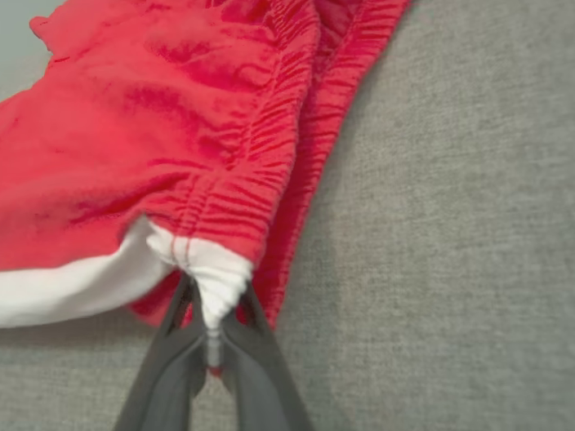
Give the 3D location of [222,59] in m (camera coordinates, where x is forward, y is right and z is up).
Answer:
(0.169, -0.026, 0.064)

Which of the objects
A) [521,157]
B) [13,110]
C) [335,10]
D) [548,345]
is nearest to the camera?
[548,345]

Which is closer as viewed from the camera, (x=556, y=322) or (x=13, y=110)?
(x=556, y=322)

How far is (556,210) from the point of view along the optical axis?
0.111m

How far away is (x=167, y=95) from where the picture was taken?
0.544ft

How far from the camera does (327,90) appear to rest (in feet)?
0.494

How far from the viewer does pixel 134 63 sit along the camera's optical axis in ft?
0.640

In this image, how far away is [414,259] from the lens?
116mm

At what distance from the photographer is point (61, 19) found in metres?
0.294

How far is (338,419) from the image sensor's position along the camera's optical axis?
0.103m

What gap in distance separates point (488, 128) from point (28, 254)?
0.156m

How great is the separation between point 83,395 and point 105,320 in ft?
0.092

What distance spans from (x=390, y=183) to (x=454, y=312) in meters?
0.041

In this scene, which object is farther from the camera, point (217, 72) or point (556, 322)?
point (217, 72)

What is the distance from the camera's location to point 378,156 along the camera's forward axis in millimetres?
136

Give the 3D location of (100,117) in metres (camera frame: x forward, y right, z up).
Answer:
(0.190, -0.091, 0.049)

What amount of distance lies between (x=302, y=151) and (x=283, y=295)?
0.161ft

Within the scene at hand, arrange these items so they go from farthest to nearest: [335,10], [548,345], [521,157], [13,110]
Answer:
[13,110], [335,10], [521,157], [548,345]

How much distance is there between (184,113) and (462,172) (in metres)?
0.100

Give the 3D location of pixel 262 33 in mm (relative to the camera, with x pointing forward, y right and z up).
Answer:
(172, -10, 75)

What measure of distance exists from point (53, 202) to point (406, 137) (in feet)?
0.398

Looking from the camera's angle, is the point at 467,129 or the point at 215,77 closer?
the point at 467,129

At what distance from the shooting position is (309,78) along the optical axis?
0.146m
